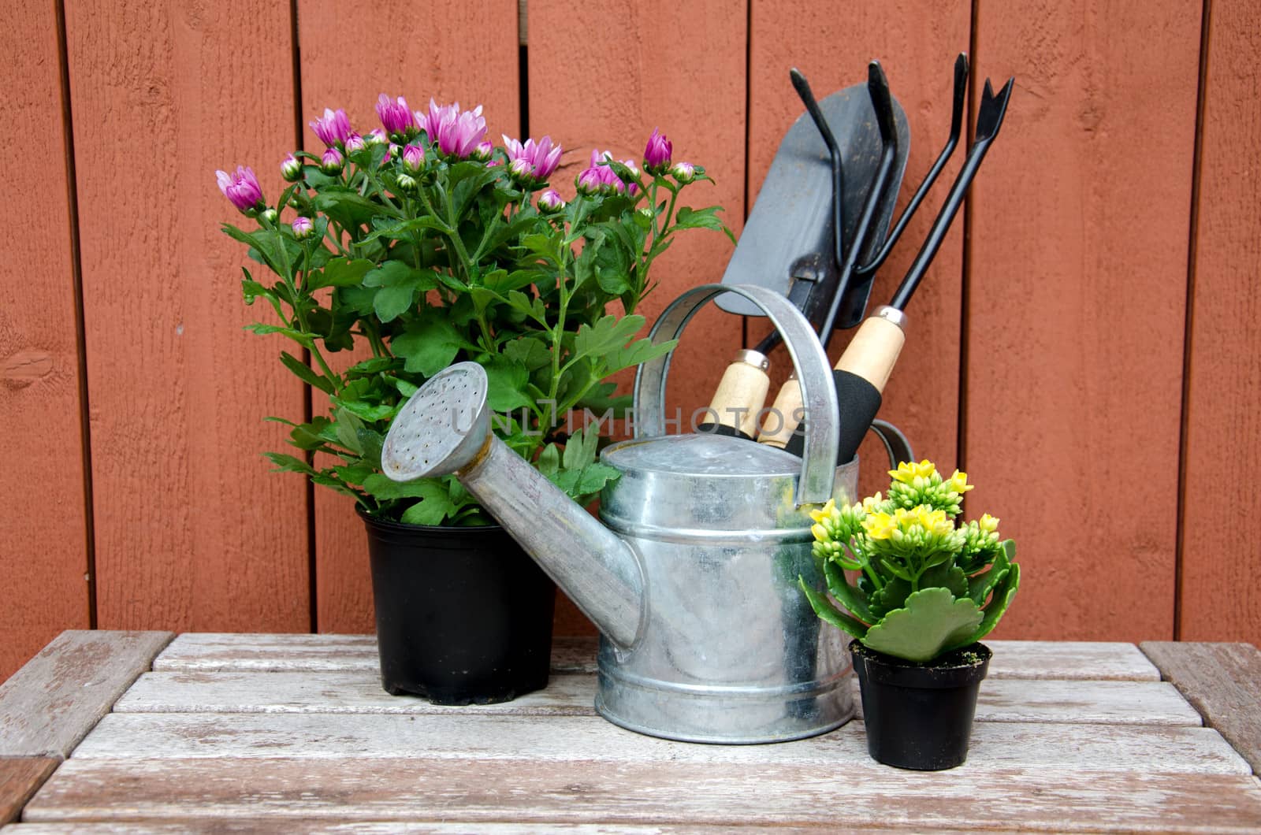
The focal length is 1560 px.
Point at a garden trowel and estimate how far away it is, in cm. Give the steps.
Position in the image: (812, 226)
Opposite edges: (724, 433), (878, 64)
Apparent size = sqrt((878 - 724)^2 + (433 - 64)^2) = 400 px
Physical size: about 26.9 cm
Depth = focal length * physical size / apparent size = 1560 * 26.9 / 400 = 104.9 cm
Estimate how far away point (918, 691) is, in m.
0.85
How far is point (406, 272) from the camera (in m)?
0.90
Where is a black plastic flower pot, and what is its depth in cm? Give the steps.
Position in the image: (458, 612)
Opposite edges: (359, 513), (539, 688)
Apparent size = sqrt((539 - 359)^2 + (688 - 513)^2) = 251 px
Physical size: about 15.0 cm
Depth = focal length * physical size / apparent size = 1560 * 15.0 / 251 = 93.2 cm
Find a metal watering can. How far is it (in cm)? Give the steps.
Position in the image: (674, 545)
Opposite edges: (458, 363), (851, 704)
Apparent size = sqrt((851 - 458)^2 + (704 - 363)^2) = 520 px
Physical size: about 29.9 cm
Depth = focal length * physical size / apparent size = 1560 * 29.9 / 520 = 89.7 cm
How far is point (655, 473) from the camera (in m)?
0.90
